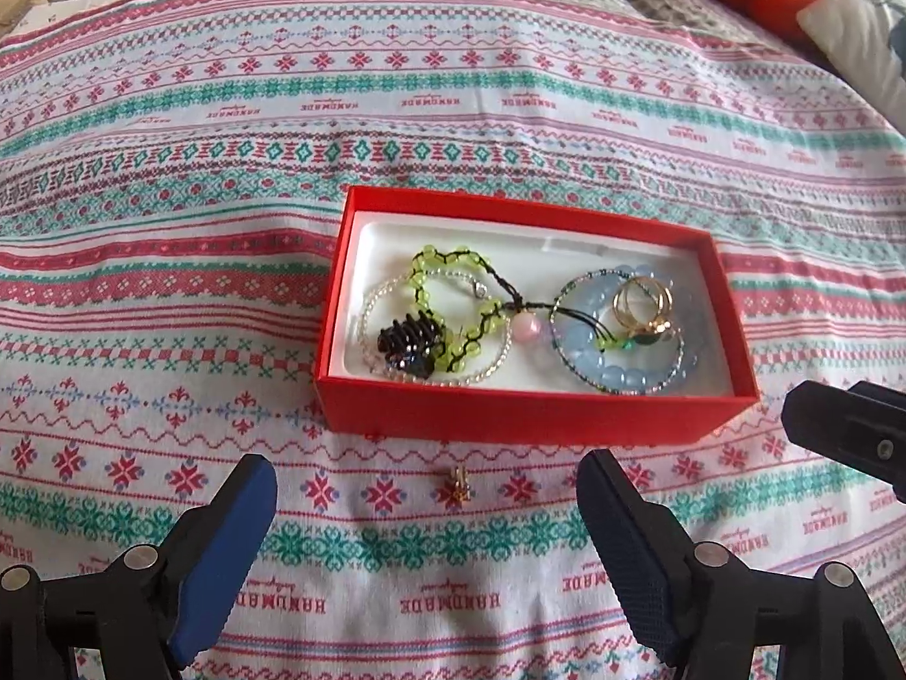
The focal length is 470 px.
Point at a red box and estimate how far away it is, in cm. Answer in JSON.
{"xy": [366, 407], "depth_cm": 17.3}
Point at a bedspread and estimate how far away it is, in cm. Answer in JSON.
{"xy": [121, 266], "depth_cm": 22.4}
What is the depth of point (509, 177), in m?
0.27
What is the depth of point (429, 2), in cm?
35.3
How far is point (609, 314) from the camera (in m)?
0.20
